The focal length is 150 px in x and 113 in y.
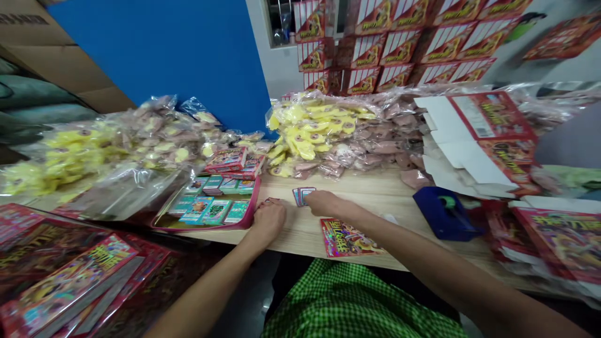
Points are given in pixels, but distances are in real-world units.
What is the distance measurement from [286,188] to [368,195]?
0.29 m

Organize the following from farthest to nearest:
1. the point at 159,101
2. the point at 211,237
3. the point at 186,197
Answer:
1. the point at 159,101
2. the point at 186,197
3. the point at 211,237

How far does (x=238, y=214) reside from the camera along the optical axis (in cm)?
40.5

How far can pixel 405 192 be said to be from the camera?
47.6cm

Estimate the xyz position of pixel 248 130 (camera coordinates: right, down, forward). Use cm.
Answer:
(-20.3, -22.3, 63.7)

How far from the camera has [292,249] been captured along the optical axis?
0.35 meters

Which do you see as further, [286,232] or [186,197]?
[186,197]

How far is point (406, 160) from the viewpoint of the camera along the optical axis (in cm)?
54.7

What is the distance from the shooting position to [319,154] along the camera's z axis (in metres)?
0.57

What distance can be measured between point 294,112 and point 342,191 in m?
0.42

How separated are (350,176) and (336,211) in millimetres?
271

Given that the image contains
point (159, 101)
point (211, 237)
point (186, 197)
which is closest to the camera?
point (211, 237)

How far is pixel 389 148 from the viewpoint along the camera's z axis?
1.768 feet

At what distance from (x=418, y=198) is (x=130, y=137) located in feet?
3.44

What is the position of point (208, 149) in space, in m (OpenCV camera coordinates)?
(-0.350, -0.106, 0.592)

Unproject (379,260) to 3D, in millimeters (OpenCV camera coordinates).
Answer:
(173, 250, 305)

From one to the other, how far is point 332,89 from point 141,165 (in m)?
1.31

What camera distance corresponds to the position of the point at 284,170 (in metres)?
0.56

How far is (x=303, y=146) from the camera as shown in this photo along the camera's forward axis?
54.9cm

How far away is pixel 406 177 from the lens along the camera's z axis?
499mm

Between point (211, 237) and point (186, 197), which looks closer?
point (211, 237)

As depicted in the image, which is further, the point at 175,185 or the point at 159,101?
the point at 159,101

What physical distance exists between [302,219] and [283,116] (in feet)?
1.53
